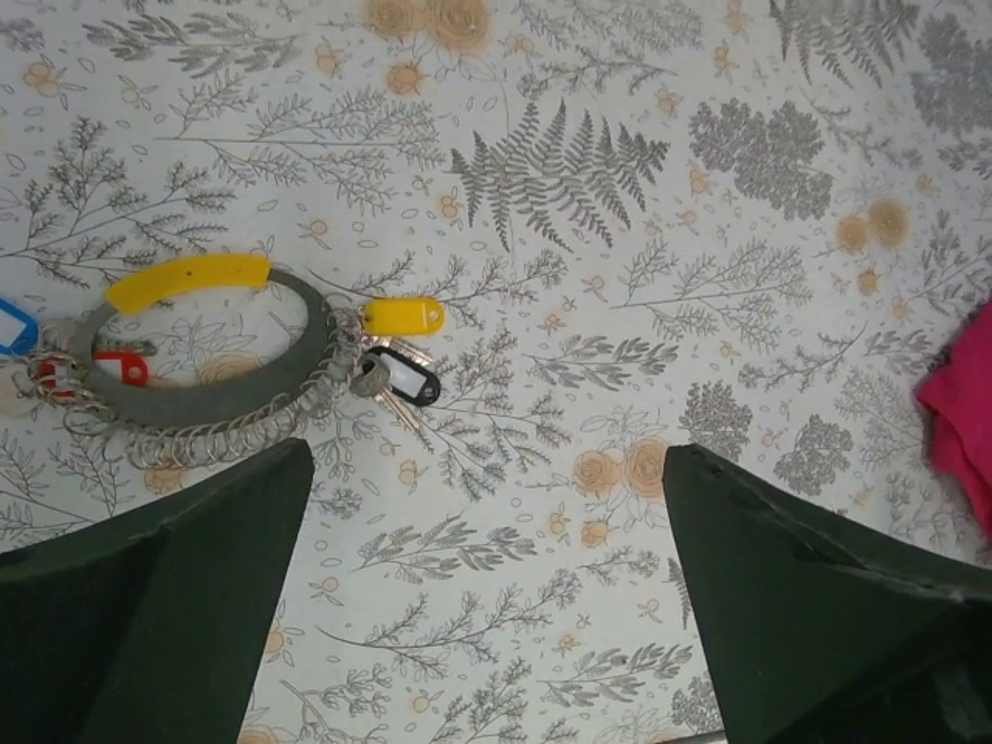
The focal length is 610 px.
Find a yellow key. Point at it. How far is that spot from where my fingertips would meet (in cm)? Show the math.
Where the fingertips would meet: at (484, 455), depth ≈ 14.9 cm
Yellow key: at (397, 316), depth ≈ 35.1 cm
Ahead = object depth − fingertip depth = 35.1 − 14.9 = 20.2 cm
Right of the fingertips ≈ -5.6 cm
Down from the fingertips ≈ -5.5 cm
Straight-line distance = √(ahead² + right² + down²) = √(20.2² + (-5.6)² + (-5.5)²) = 21.7 cm
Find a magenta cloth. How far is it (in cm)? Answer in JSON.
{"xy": [955, 394], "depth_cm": 46.1}
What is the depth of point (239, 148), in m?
0.33
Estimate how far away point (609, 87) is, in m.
0.41
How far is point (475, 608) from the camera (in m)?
0.36
